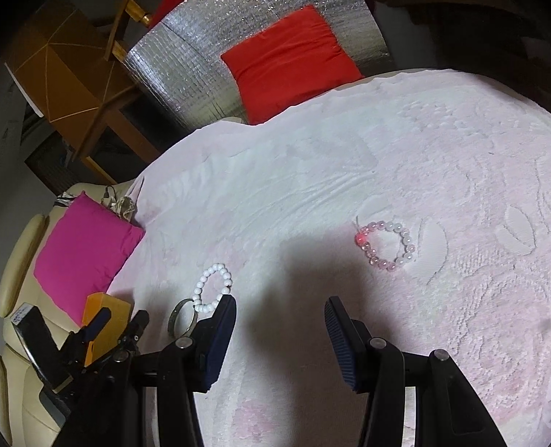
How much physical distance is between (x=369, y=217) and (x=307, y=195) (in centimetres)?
8.6

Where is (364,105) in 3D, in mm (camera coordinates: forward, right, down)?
(345, 159, -218)

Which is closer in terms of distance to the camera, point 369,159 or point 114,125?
point 369,159

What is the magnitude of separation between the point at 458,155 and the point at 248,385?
318mm

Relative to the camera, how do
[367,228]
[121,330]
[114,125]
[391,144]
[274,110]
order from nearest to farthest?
[367,228], [391,144], [121,330], [274,110], [114,125]

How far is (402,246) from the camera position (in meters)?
0.163

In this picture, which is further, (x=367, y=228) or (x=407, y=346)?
(x=367, y=228)

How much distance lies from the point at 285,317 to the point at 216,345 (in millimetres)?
115

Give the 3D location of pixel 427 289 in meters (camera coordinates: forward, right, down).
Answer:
(0.133, 0.113, 0.046)

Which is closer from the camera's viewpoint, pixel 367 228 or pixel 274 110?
pixel 367 228

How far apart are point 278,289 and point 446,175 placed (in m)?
0.208

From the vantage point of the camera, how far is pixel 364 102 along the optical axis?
0.351 metres

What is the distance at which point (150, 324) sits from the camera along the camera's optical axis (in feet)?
0.943

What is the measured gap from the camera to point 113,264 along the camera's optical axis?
1.684 ft

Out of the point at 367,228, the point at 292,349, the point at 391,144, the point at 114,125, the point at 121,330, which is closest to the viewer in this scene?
the point at 292,349

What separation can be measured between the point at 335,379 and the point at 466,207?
18.5 centimetres

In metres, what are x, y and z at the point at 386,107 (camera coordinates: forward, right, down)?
(0.306, 0.183, -0.199)

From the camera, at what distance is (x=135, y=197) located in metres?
0.651

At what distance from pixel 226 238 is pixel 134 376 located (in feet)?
0.812

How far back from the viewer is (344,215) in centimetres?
21.3

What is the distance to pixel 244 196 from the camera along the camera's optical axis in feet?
1.125

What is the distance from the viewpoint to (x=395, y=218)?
0.180 meters

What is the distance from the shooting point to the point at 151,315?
0.979ft
